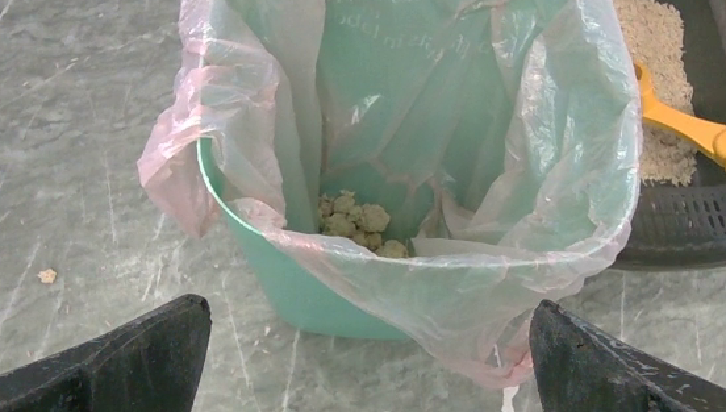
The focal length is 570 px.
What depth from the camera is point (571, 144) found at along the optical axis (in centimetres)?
32.0

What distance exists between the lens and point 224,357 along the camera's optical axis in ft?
1.52

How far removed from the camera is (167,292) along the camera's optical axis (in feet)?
1.58

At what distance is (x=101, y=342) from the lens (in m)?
0.11

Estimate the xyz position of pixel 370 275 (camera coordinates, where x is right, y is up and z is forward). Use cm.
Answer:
(0.3, -2.9, 23.7)

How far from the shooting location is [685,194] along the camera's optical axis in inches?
19.22

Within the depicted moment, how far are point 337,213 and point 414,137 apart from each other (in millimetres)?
102

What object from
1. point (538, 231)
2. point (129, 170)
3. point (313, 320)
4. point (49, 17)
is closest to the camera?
point (538, 231)

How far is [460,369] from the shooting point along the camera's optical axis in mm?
291

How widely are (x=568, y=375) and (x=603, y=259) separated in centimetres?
14.9

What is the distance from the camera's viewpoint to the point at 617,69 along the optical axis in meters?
0.28

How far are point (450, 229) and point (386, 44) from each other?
0.497ft

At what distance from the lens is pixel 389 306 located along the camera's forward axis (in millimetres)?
248

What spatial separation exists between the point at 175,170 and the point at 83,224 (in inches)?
11.61

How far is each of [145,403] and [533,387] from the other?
1.402 feet

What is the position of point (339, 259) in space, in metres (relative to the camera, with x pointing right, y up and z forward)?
(-0.009, -0.022, 0.234)

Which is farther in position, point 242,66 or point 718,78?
point 718,78

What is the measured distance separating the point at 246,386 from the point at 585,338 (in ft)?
1.29

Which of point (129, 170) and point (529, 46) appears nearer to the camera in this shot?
point (529, 46)

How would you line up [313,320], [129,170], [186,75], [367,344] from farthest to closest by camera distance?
[129,170], [367,344], [313,320], [186,75]

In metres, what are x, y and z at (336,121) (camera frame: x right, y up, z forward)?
(-0.020, 0.065, 0.448)

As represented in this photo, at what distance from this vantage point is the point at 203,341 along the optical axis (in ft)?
0.48

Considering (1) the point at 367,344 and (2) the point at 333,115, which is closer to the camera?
(2) the point at 333,115
